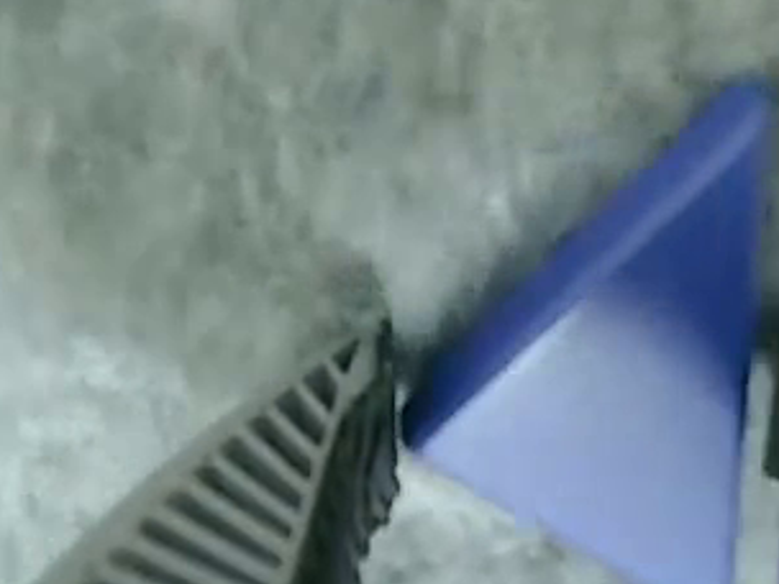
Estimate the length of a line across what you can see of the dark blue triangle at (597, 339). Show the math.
Actual size ≈ 3.2 cm
Endpoints: (473, 329), (754, 353)
Apparent size = √((754 − 473)² + (353 − 329)²) = 282 px
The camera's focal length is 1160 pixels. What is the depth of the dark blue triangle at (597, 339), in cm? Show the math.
Distance from the camera = focal length × actual size / apparent size = 1160 × 3.2 / 282 = 13.2 cm
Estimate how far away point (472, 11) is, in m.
0.121
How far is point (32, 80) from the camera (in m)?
0.120
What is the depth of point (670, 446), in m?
0.128
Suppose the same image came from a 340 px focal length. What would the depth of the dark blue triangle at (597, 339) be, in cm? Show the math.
Distance from the camera = focal length × actual size / apparent size = 340 × 3.2 / 282 = 3.9 cm
